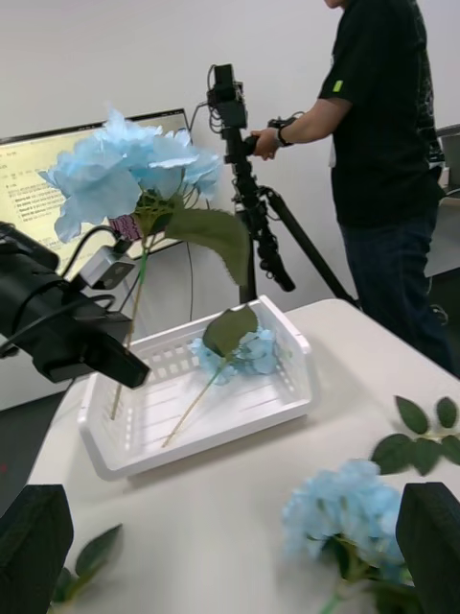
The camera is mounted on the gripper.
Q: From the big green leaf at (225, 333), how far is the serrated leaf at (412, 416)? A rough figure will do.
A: 324 mm
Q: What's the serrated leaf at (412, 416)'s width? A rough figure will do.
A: 31 mm
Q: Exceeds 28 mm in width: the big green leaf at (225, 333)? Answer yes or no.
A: Yes
